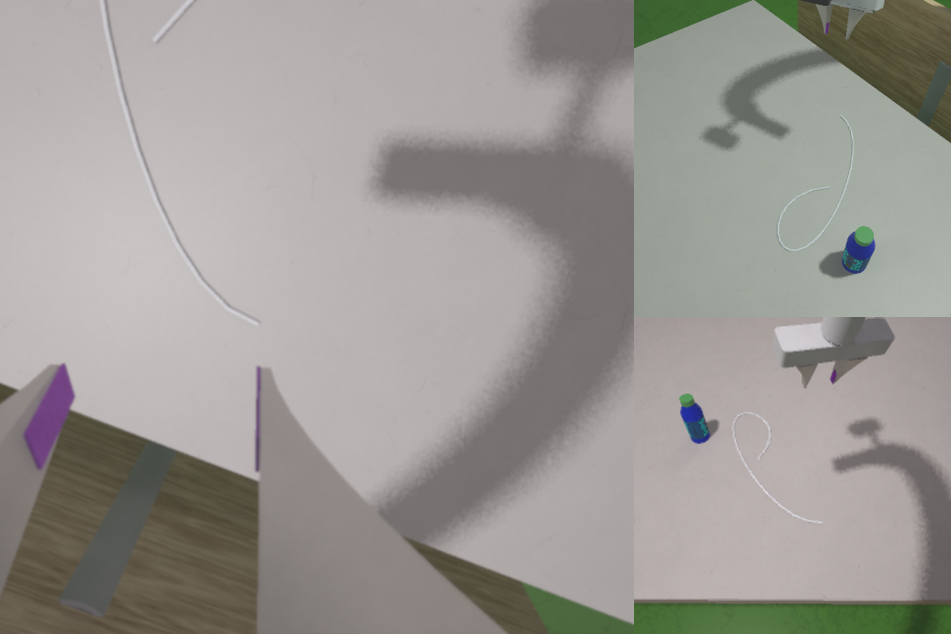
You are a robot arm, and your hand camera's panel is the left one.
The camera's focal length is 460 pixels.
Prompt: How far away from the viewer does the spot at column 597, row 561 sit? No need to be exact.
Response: 47 cm.

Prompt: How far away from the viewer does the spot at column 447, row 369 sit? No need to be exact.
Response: 40 cm.

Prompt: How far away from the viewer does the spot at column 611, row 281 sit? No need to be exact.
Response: 38 cm.

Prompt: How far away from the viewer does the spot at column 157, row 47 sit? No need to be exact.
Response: 32 cm.

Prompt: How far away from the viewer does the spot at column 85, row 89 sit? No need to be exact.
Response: 32 cm.

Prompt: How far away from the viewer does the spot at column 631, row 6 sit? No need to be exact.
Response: 33 cm.

